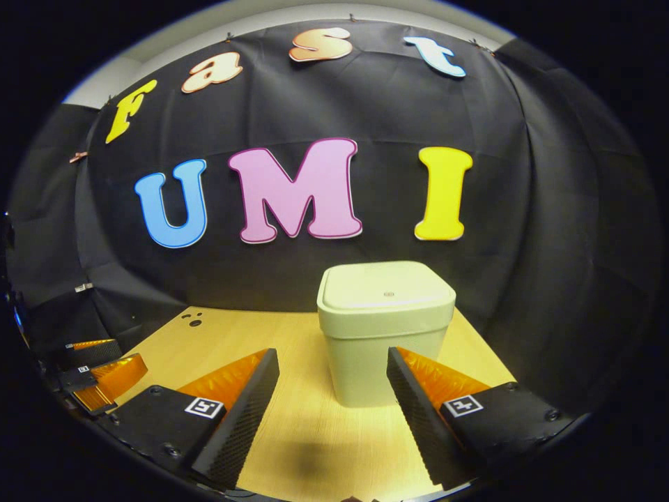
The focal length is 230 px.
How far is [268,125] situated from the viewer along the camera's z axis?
1.637ft

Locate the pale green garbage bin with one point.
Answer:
[381,331]

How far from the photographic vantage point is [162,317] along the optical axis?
0.767 metres

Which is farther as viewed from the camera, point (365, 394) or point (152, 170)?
point (152, 170)

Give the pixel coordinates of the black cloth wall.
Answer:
[547, 230]

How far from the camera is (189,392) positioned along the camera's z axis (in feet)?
0.222

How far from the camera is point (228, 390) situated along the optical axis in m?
0.080

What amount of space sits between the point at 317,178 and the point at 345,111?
0.230 metres

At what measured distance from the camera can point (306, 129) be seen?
1.660 ft

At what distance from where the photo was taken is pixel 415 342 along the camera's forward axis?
0.930ft

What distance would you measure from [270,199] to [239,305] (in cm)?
48.6

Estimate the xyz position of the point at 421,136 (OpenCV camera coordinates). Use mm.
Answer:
(239, -357, 501)

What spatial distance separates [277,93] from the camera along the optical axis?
1.502 ft

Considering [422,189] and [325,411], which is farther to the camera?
[422,189]

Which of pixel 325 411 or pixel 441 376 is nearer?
pixel 441 376

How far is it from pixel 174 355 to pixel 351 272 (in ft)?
2.120

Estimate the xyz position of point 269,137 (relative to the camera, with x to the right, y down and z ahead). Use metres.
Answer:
(-0.174, -0.351, 0.512)

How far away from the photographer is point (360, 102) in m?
0.472

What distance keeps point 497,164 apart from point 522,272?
426 mm
